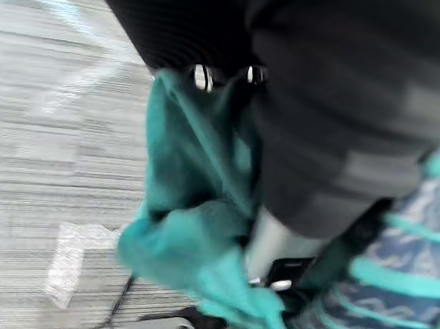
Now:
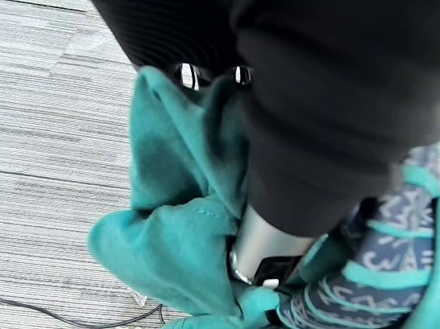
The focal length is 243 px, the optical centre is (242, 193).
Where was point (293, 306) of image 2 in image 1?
moved
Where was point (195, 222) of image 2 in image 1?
moved
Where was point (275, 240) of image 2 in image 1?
moved
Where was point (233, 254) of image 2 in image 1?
moved
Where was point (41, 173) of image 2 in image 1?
out of view
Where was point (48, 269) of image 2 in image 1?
out of view
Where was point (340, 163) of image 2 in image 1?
moved
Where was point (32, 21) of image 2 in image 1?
out of view
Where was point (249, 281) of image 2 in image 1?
moved
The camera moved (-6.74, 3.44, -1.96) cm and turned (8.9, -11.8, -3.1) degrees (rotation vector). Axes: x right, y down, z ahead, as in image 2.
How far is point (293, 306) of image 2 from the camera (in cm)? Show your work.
Same point in image 1: it moved, so can't triangulate
Depth by eye: about 10.0 cm
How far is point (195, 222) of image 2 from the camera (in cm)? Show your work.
Same point in image 1: it moved, so can't triangulate
Depth by eye: about 8.6 cm
